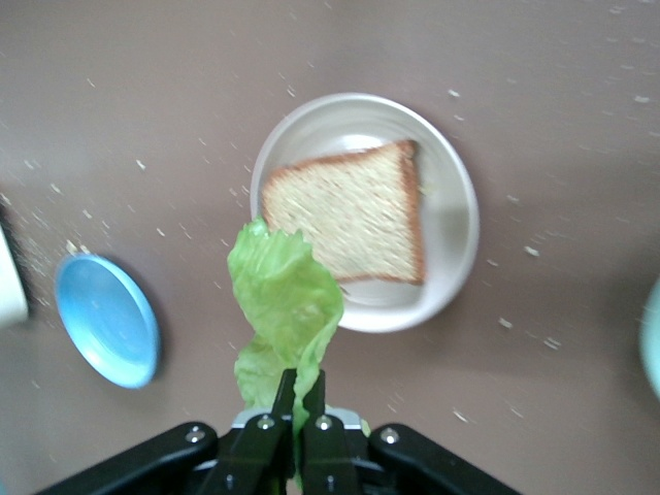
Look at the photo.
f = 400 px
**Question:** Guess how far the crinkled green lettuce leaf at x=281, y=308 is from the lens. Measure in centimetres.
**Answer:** 16.9 cm

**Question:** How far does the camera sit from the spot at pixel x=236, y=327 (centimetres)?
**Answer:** 46.8 cm

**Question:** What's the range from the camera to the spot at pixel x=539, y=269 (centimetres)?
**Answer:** 30.0 cm

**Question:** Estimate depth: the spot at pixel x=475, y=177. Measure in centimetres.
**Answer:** 30.1 cm

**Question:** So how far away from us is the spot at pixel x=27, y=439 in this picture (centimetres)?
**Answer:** 87.9 cm

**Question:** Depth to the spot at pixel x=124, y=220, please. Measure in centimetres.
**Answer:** 50.3 cm

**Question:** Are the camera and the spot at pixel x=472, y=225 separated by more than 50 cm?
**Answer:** no

